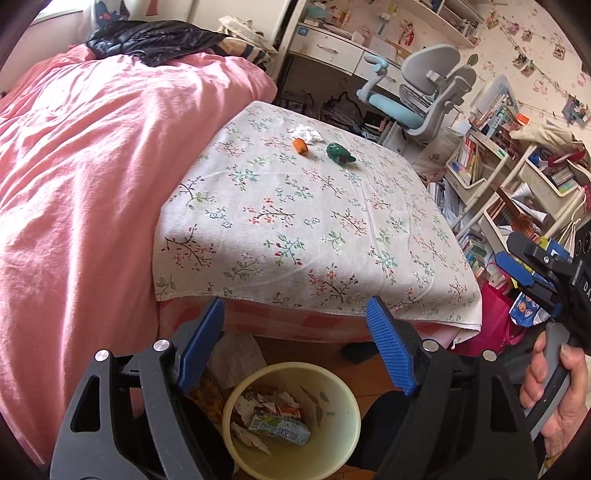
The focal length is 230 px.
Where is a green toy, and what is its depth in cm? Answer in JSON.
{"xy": [339, 152], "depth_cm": 40.4}
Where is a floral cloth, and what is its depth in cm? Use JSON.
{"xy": [314, 222], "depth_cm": 27.3}
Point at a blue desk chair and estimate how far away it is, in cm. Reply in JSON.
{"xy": [417, 96], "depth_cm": 75.9}
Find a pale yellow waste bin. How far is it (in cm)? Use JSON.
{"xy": [332, 377], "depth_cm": 31.2}
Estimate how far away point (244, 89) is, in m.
0.52
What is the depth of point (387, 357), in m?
0.08
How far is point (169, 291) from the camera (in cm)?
21.0
